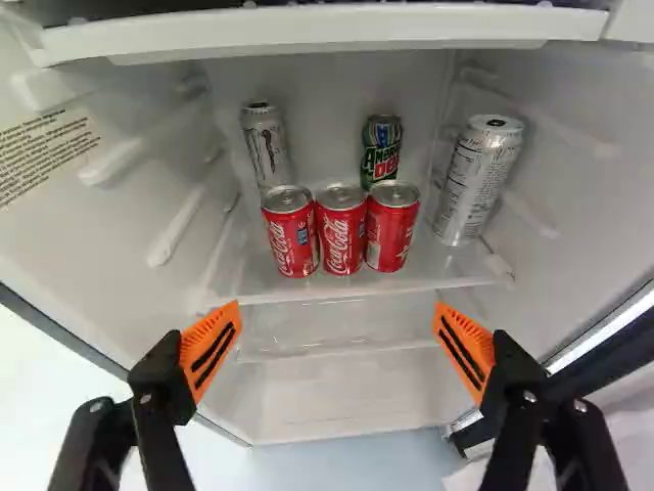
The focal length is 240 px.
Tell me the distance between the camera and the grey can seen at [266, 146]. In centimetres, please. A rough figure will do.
34 centimeters
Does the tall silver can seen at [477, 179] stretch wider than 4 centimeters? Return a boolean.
true
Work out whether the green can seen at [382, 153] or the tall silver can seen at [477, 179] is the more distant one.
the green can
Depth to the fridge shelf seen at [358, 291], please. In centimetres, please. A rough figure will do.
30 centimeters
